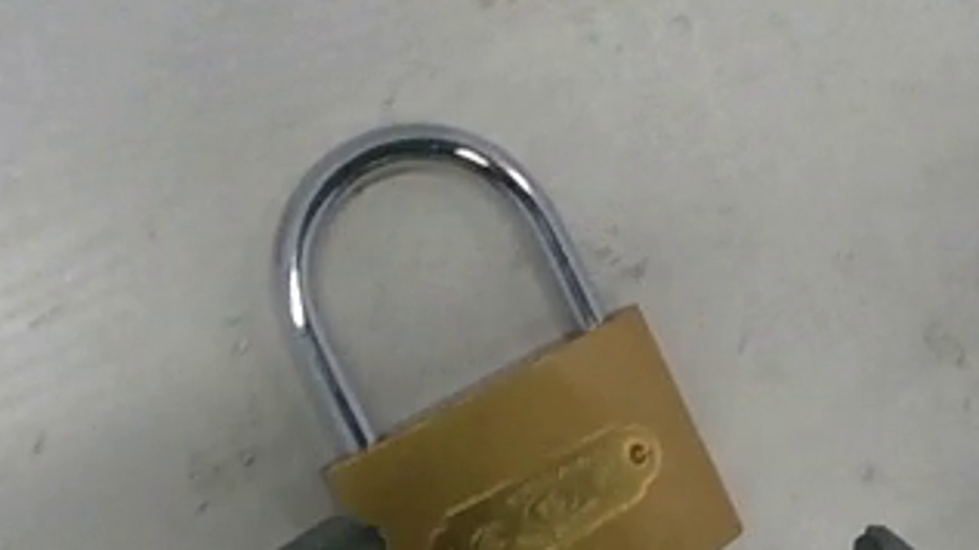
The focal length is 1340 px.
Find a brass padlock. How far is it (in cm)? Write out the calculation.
Location: (542, 495)
Edges: (326, 470), (606, 313)
Size in the image = √((606 − 326)² + (470 − 313)²) = 321 px
Actual size ≈ 6.2 cm
Distance from the camera = focal length × actual size / size in the image = 1340 × 6.2 / 321 = 25.9 cm
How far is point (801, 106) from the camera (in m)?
0.286
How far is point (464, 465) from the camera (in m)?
0.240
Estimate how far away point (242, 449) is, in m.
0.239
